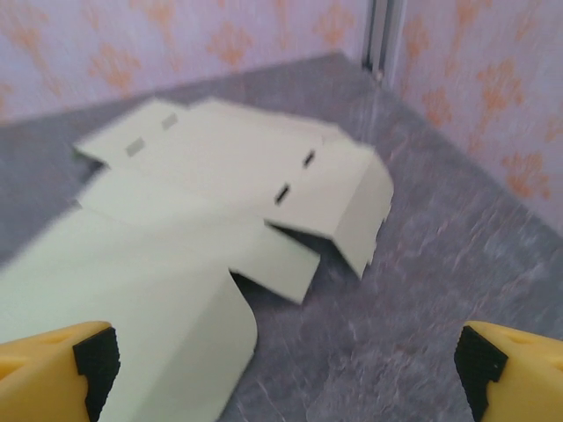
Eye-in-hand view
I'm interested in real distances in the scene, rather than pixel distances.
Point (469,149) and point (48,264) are 0.417 m apart.
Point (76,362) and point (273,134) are 0.248 m apart.
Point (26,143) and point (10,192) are 0.082 m apart.
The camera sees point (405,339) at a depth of 0.203 m.
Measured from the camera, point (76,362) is 0.076 m away.
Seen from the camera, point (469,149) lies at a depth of 0.390 m.
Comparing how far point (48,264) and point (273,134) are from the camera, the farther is point (273,134).
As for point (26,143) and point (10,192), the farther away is point (26,143).
